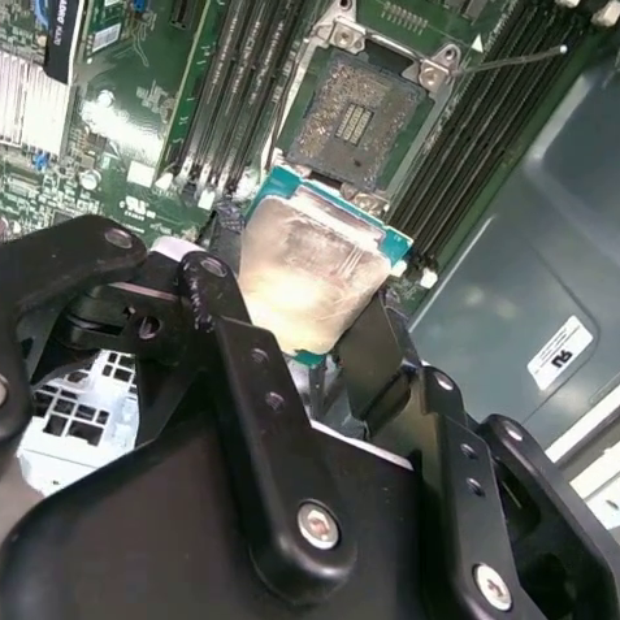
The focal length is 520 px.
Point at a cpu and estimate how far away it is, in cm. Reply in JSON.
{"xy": [311, 267], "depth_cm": 14.2}
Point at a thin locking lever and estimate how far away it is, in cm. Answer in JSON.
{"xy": [519, 59], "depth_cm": 24.1}
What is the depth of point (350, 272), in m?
0.143
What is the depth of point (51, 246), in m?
0.092
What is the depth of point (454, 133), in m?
0.263
